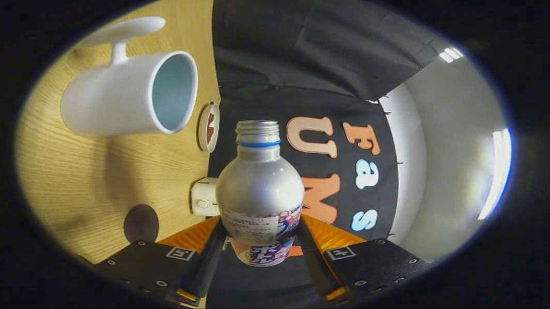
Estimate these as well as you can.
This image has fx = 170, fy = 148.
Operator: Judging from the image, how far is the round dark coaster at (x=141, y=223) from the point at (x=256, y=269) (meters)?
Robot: 0.81m
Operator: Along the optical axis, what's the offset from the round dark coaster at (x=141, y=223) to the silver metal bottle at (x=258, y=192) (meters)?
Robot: -0.08m
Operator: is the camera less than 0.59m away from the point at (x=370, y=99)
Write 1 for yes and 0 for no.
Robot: 0
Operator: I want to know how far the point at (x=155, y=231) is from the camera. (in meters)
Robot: 0.22m
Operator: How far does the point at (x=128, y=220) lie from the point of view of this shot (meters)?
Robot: 0.15m
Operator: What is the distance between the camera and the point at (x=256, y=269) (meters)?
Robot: 0.72m
